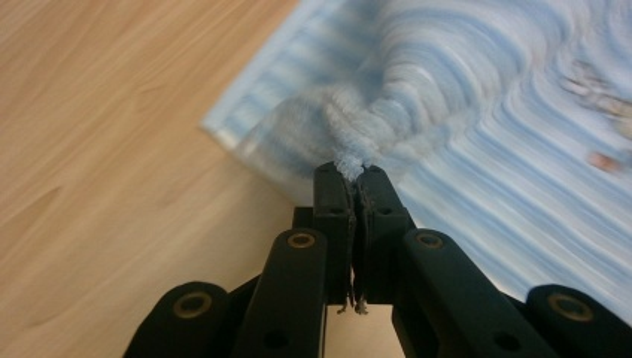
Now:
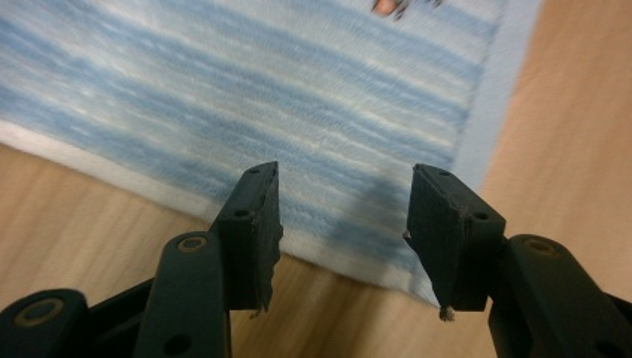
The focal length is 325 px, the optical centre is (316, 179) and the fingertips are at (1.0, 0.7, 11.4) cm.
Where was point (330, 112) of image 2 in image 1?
[547, 220]
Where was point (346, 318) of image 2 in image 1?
out of view
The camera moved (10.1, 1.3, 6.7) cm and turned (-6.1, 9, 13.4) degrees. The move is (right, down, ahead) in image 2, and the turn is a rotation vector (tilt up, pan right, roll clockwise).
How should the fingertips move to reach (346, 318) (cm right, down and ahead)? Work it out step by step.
In image 1: out of view, so can't triangulate
Depth ≈ 13.2 cm
Right of the camera = (x − centre x) × depth / focal length = (346 − 316) × 13.2 / 325 = 1.2 cm
Down from the camera = (y − centre y) × depth / focal length = (318 − 179) × 13.2 / 325 = 5.6 cm
Offset = (right, down, depth) − fingertips = (1.2, 5.6, 13.2) − (1.0, 0.7, 11.4) = (0.2, 4.9, 1.8) cm
If I closed now, would that point be between the fingertips? no
